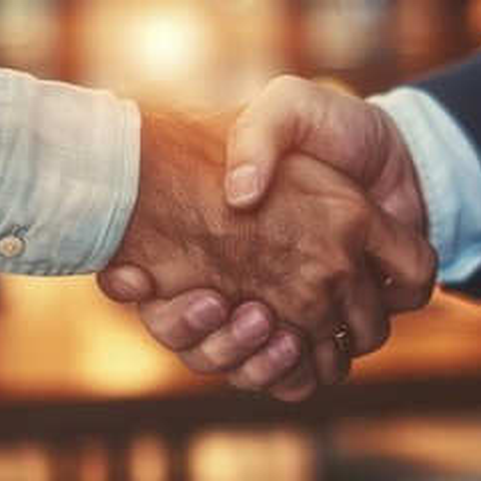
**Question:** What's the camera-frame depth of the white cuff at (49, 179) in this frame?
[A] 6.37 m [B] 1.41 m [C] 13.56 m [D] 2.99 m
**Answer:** B

